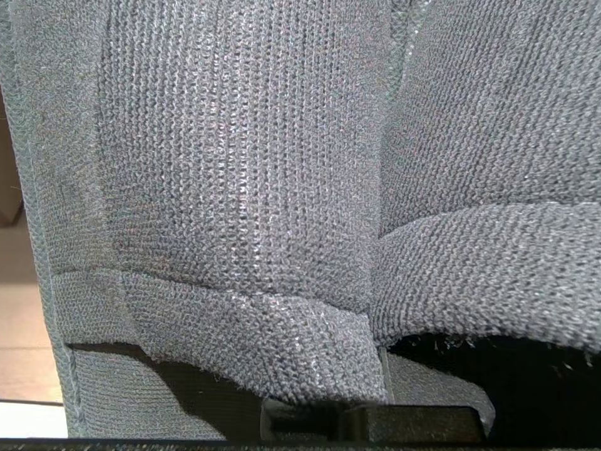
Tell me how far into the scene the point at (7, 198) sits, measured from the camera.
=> 81.2 centimetres
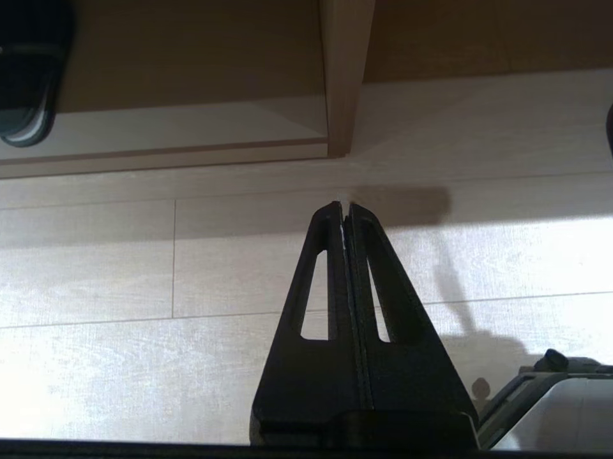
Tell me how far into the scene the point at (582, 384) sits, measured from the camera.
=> 37.5 centimetres
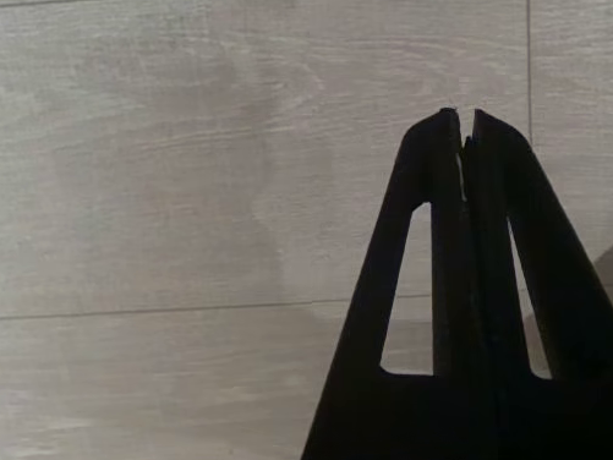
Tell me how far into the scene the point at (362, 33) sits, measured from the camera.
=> 42.3 centimetres
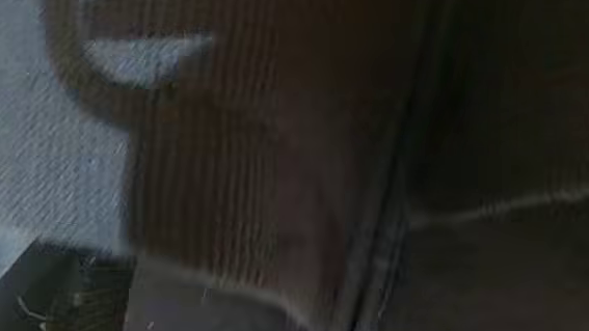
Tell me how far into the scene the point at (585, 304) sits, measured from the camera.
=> 12.9 centimetres
